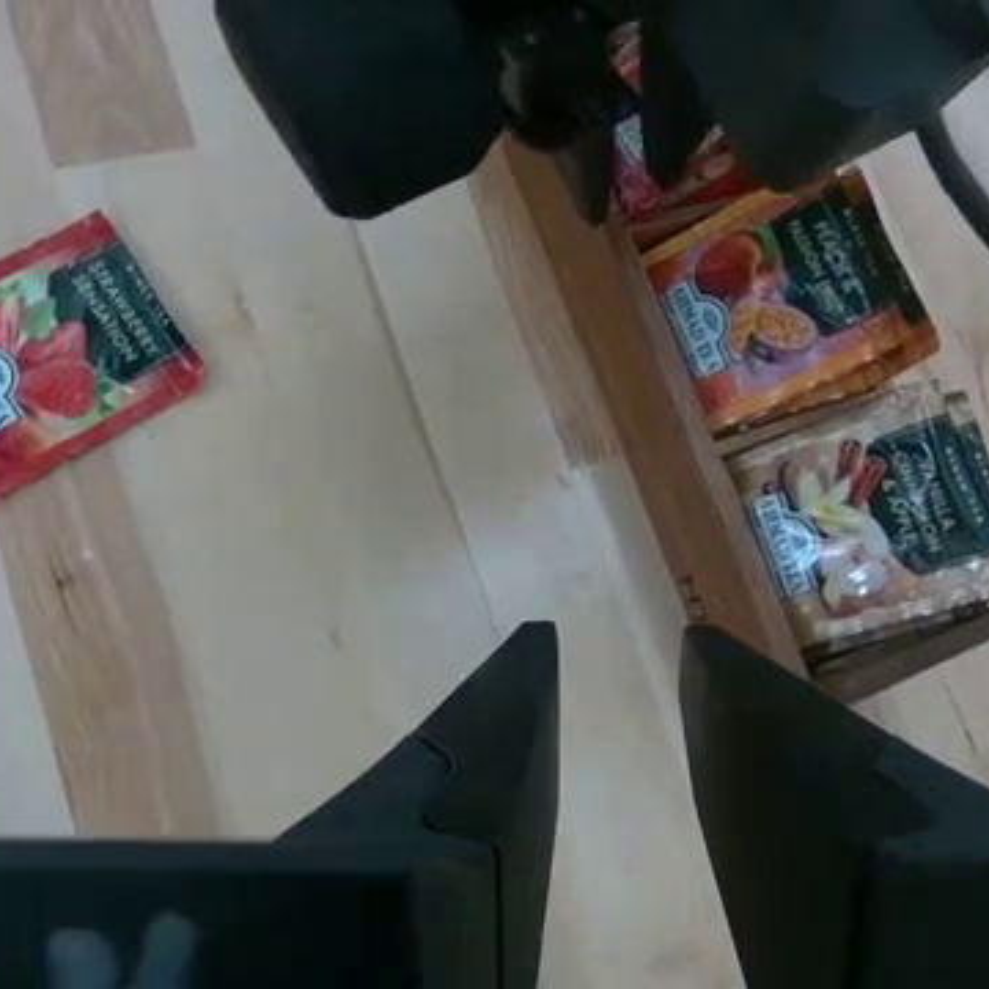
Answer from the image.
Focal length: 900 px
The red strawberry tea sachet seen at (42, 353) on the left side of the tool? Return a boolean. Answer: True
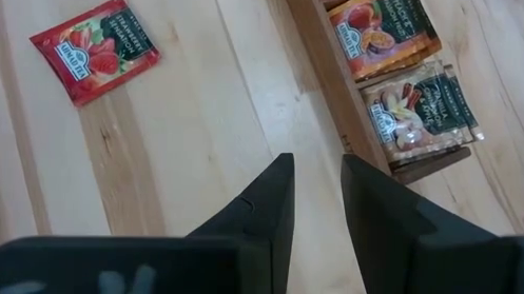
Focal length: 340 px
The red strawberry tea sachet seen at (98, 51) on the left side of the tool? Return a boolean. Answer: True
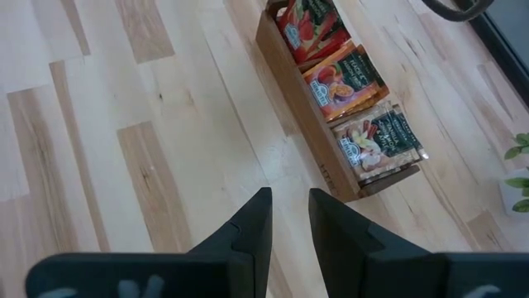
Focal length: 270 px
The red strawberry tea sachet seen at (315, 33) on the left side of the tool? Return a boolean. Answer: False
